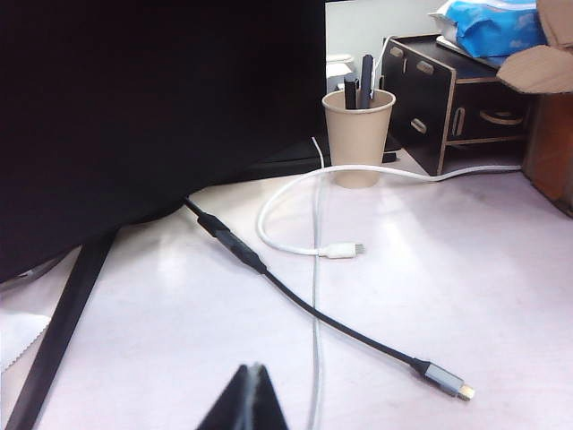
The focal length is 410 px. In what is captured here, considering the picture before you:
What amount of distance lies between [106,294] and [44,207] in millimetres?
87

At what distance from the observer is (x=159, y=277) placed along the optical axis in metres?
0.347

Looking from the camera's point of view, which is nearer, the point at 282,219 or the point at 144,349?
the point at 144,349

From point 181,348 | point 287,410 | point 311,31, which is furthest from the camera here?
point 311,31

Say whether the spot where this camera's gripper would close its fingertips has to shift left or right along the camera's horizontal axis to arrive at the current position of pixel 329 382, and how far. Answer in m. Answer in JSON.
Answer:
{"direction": "right", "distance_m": 0.031}

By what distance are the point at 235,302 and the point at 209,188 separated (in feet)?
0.646

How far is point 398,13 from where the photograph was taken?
585 millimetres

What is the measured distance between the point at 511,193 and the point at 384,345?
257 mm

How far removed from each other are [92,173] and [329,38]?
1.377ft

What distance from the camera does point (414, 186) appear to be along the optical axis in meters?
0.452

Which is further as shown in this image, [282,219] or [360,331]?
[282,219]

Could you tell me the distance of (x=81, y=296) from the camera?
0.323 m

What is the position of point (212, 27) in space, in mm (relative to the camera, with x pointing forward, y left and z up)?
(319, 64, 147)

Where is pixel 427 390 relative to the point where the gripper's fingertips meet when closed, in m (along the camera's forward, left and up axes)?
(0.149, -0.089, -0.066)

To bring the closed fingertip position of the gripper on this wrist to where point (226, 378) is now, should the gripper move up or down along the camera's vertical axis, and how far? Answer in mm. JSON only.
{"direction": "down", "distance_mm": 65}

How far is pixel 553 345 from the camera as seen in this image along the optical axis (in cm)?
26.5

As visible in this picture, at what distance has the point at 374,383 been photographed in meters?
0.250

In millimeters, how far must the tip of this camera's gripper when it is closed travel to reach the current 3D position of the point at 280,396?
168

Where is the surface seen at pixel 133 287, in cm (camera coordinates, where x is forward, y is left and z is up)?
(33.9, 13.3, -5.9)

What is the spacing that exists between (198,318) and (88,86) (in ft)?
0.587

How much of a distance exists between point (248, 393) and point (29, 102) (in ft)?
0.807

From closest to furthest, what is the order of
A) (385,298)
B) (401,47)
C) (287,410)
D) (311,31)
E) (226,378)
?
1. (287,410)
2. (226,378)
3. (385,298)
4. (311,31)
5. (401,47)

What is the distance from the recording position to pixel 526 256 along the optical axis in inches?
13.44

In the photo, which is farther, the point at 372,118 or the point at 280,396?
the point at 372,118

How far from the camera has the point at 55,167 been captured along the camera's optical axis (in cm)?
27.9

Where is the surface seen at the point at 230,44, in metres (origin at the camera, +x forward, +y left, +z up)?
(0.336, 0.052, 0.141)

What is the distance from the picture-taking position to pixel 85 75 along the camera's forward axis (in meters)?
0.269
